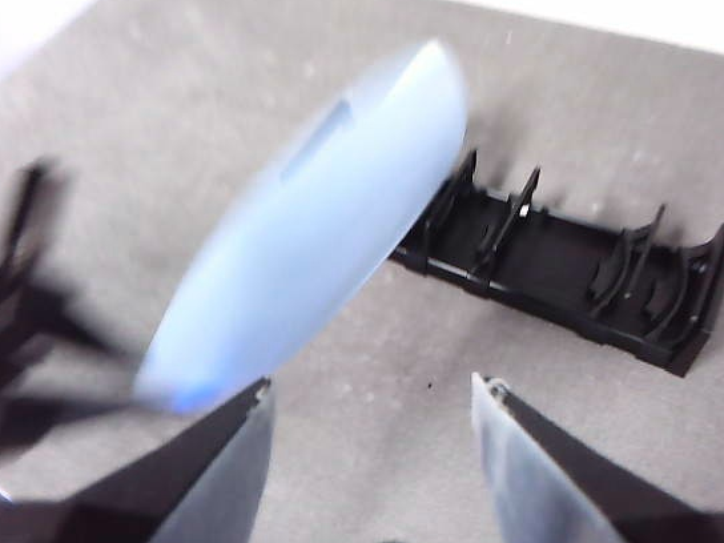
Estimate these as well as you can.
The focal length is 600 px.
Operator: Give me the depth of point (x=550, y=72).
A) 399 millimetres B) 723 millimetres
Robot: B) 723 millimetres
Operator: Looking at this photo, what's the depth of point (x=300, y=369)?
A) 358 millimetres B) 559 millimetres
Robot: B) 559 millimetres
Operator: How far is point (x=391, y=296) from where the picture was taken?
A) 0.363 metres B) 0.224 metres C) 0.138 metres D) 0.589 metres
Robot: D) 0.589 metres
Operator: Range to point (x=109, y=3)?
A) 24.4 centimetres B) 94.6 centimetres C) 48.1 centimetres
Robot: B) 94.6 centimetres
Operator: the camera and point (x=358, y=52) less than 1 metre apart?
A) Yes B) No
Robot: A) Yes
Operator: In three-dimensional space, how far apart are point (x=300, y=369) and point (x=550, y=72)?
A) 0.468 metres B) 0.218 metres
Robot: A) 0.468 metres
